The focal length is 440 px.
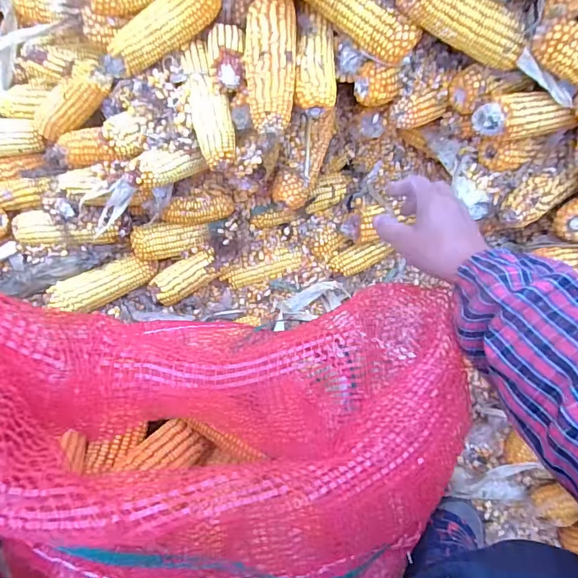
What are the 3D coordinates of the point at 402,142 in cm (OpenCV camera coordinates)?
(15.9, -20.7, 63.9)

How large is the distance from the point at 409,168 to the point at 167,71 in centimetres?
35.0

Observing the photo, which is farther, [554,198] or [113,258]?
[113,258]

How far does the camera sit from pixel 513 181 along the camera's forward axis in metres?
0.56

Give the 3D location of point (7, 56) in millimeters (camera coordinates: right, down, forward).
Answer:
(-406, -334, 616)

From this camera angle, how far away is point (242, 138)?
0.52m

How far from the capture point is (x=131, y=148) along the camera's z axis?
50.0 cm

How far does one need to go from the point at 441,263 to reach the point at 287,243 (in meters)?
0.30

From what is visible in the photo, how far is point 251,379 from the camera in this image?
11.97 inches

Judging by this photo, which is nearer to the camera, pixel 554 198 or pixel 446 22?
pixel 446 22

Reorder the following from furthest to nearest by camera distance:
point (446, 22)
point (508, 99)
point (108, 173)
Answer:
1. point (108, 173)
2. point (508, 99)
3. point (446, 22)

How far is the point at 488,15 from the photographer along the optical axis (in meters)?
0.43

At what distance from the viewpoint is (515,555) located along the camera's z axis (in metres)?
0.30

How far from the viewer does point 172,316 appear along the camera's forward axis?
64.7 centimetres

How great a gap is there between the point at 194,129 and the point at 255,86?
3.72 inches

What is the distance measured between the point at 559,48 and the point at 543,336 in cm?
31.4

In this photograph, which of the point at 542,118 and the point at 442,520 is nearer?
the point at 542,118

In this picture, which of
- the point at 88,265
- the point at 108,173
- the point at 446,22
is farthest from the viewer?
the point at 88,265

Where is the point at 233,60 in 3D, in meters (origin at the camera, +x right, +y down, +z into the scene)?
(-0.061, -0.245, 0.474)

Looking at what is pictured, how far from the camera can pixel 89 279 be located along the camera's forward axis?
0.60 meters

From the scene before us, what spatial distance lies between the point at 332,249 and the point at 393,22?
0.30 m

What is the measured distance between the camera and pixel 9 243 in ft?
1.92

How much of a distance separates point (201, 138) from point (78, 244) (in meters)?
0.24
